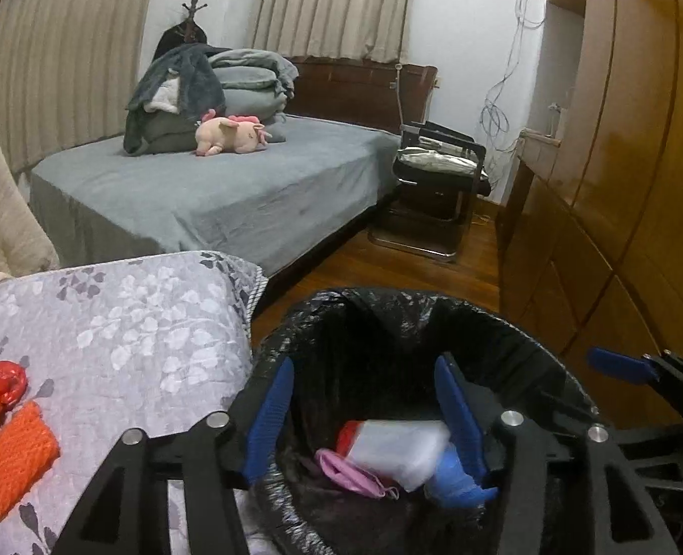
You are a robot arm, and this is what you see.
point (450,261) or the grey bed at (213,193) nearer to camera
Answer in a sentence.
The grey bed at (213,193) is the nearer one.

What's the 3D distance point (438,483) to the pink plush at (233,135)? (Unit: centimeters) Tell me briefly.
Close to 122.3 centimeters.

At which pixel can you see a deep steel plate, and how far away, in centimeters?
The camera can't see the deep steel plate from here.

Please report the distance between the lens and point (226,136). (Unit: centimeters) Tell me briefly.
Somewhere near 105.2 centimeters.

